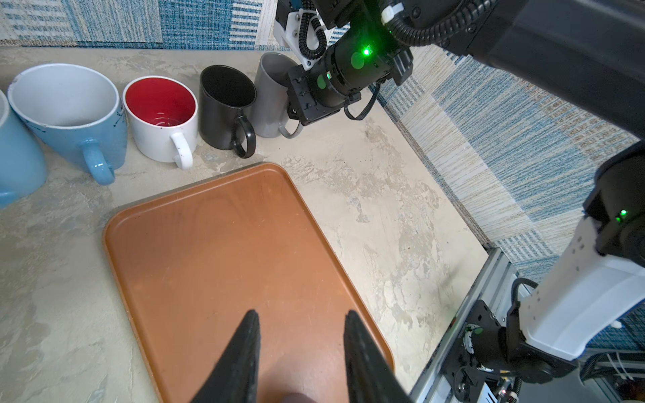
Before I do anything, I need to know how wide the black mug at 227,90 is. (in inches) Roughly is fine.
3
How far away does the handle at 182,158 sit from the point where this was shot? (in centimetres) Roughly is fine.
30
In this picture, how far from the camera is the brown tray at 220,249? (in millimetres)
322
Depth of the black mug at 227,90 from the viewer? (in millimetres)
376
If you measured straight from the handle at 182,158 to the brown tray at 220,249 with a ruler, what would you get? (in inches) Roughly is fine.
5
